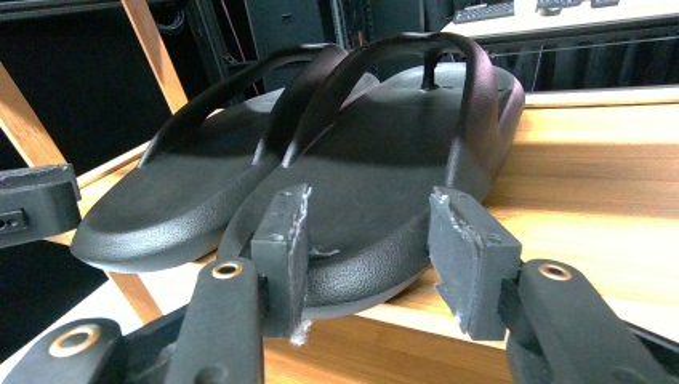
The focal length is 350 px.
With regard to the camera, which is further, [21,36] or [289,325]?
[21,36]

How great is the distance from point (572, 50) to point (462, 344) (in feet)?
6.353

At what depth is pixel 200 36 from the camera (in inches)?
54.77

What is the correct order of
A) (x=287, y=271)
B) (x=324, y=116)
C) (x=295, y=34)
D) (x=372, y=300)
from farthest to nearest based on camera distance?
(x=295, y=34), (x=324, y=116), (x=372, y=300), (x=287, y=271)

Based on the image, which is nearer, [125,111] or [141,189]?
[141,189]

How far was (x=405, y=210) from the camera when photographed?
125 millimetres

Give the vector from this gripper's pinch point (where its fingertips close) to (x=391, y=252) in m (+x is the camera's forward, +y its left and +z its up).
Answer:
(-0.011, -0.006, -0.011)

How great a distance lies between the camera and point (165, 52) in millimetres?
346

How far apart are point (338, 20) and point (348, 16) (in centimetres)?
6.5

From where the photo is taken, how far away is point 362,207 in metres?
0.139

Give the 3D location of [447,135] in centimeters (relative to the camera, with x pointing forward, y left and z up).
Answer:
(19.3, -6.0, 3.1)

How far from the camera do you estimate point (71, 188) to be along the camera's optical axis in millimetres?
161

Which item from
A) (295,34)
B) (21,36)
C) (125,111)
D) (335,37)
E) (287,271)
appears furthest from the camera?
(335,37)

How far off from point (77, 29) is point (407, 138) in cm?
121.3

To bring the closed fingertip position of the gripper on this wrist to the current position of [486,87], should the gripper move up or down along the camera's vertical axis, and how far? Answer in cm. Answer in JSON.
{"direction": "up", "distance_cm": 5.4}

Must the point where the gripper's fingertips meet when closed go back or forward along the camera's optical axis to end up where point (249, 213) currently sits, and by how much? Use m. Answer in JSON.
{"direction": "forward", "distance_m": 0.040}

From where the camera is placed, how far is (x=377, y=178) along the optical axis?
164mm

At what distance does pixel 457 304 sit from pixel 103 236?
0.143 meters

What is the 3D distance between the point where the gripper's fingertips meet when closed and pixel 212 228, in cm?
7.6

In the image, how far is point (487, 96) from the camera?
154 mm

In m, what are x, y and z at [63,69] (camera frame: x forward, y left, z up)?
(0.980, 0.782, 0.347)

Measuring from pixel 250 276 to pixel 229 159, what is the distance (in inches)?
5.60

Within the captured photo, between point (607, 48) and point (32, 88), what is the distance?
89.46 inches

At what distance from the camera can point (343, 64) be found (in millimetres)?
218

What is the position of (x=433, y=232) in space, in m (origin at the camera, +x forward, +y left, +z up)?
(0.096, -0.026, -0.011)

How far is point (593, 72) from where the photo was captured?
67.96 inches

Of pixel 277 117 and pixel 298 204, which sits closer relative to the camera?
pixel 298 204
